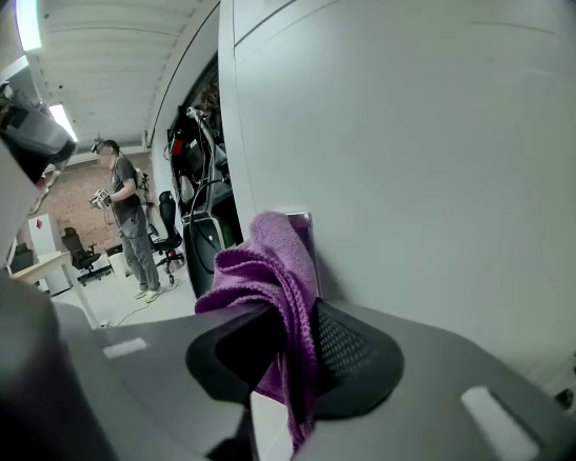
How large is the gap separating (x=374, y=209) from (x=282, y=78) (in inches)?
4.76

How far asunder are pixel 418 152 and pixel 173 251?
129.58 inches

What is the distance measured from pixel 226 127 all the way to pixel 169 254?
3.159 m

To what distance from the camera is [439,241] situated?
68 mm

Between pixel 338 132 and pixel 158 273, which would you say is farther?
pixel 158 273

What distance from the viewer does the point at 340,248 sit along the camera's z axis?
4.38 inches

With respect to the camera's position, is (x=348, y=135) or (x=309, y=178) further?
(x=309, y=178)

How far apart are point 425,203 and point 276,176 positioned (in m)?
0.108

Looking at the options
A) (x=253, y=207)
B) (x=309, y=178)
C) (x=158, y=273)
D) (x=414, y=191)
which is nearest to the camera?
(x=414, y=191)

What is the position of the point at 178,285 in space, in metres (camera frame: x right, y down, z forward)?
(-1.494, 0.760, 1.914)

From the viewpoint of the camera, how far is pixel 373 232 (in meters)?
0.092

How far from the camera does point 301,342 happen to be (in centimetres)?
9.1

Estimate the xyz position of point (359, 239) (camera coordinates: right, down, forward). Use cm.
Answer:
(4.8, 0.6, 10.0)

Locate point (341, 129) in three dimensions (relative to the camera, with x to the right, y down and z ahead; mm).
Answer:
(32, -62, 84)

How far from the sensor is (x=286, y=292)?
0.327 feet

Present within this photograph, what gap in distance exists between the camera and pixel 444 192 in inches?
2.35

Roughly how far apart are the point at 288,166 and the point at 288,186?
16 mm

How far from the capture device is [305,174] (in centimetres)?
10.9

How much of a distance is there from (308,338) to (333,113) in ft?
0.473

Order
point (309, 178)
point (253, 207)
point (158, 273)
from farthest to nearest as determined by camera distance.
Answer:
point (158, 273) > point (253, 207) > point (309, 178)

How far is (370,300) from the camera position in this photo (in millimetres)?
108

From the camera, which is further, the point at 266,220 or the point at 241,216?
the point at 241,216

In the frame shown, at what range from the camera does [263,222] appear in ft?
0.394
